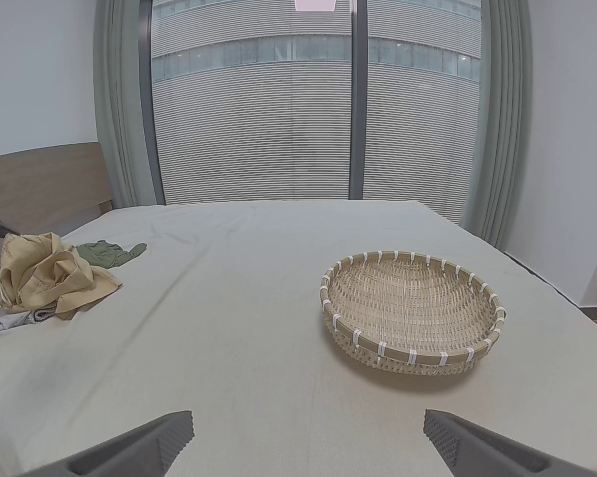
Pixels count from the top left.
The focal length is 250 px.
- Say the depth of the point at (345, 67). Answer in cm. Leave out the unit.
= 151.2
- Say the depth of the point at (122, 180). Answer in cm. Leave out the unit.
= 150.5
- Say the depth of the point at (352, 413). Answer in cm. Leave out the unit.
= 22.8
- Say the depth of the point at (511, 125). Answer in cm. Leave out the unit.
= 126.4
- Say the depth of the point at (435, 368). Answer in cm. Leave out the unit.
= 22.8
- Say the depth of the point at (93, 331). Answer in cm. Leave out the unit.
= 37.5
